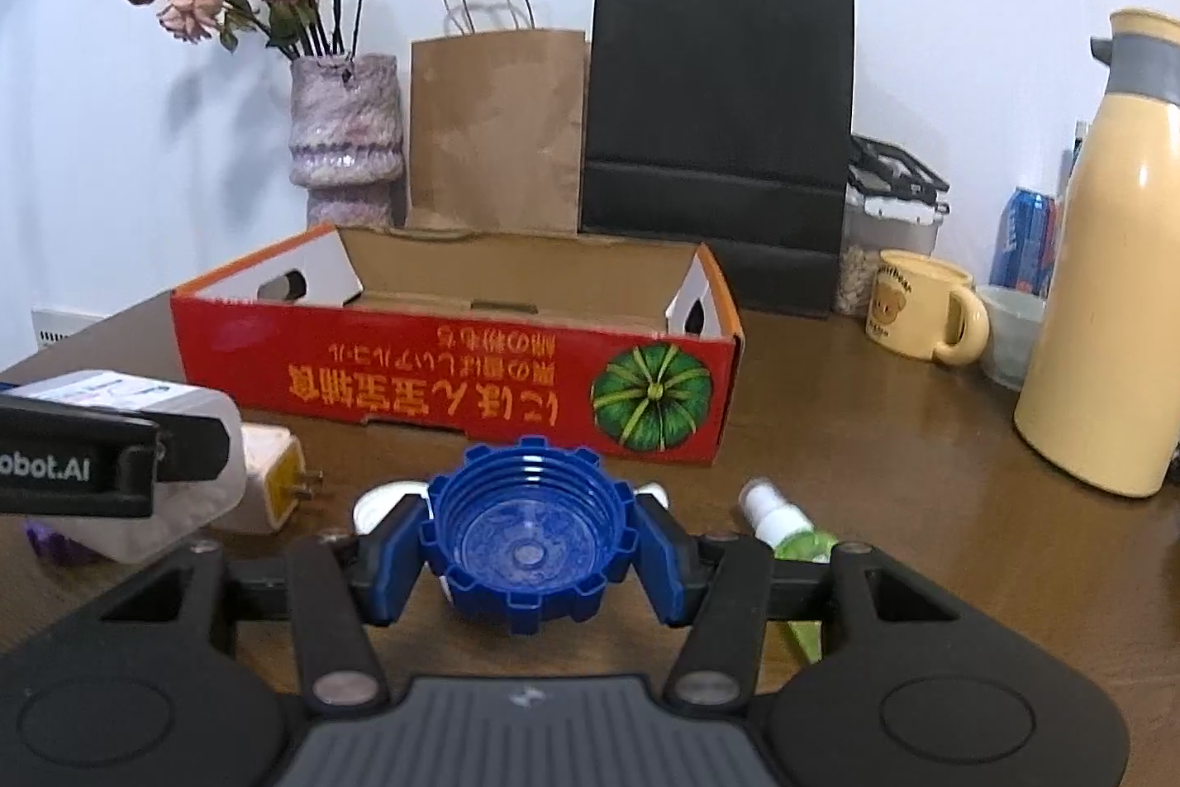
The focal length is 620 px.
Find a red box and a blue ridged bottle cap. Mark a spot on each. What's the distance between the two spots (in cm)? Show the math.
Red box: at (445, 366), depth ≈ 30.8 cm
Blue ridged bottle cap: at (528, 531), depth ≈ 14.3 cm
Difference in the image plane ≈ 5.7 cm
Depth difference = 30.8 - 14.3 = 16.5 cm
Total distance = sqrt(difference in the image plane^2 + depth difference^2) = sqrt(5.7^2 + 16.5^2) = 17.5 cm
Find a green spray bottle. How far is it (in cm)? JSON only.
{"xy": [788, 527], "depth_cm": 21.7}
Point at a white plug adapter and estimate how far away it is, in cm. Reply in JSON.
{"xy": [272, 486], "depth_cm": 23.6}
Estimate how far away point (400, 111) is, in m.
0.685
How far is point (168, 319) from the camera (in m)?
0.501
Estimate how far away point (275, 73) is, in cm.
71.5
